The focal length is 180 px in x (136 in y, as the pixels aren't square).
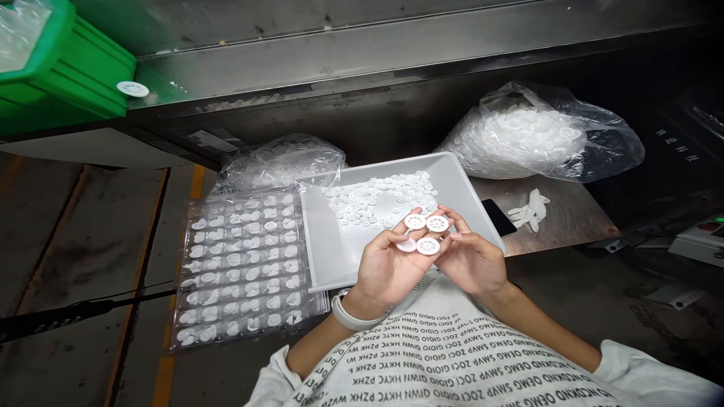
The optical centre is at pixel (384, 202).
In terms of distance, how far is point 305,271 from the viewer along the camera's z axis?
446mm

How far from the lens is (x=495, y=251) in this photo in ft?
0.642

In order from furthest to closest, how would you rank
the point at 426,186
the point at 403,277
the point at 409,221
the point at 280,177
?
the point at 426,186, the point at 280,177, the point at 409,221, the point at 403,277

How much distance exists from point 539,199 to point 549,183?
0.097 meters

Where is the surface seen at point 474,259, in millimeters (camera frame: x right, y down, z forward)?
(106, 90, 215)

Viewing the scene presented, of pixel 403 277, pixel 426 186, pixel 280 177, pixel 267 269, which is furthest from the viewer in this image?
pixel 426 186

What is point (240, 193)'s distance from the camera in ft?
1.629

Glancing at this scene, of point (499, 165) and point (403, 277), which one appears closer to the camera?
point (403, 277)

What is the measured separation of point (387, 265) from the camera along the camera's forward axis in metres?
0.194

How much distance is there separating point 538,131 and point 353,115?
0.447m

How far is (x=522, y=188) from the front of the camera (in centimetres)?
60.1

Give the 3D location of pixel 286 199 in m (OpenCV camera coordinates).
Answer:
(-0.283, -0.011, 0.520)

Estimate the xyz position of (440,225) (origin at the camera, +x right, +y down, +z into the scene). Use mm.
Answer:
(71, 39, 234)

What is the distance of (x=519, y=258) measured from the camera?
1.204 metres

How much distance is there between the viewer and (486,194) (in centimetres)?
60.1

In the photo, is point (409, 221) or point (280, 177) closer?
point (409, 221)

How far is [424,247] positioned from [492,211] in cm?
41.9

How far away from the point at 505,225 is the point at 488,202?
97 millimetres

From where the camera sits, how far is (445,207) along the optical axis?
0.256 meters

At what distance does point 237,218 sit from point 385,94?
0.579 meters

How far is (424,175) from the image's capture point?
60.7cm

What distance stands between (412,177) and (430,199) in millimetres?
115

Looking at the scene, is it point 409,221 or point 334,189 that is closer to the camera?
point 409,221
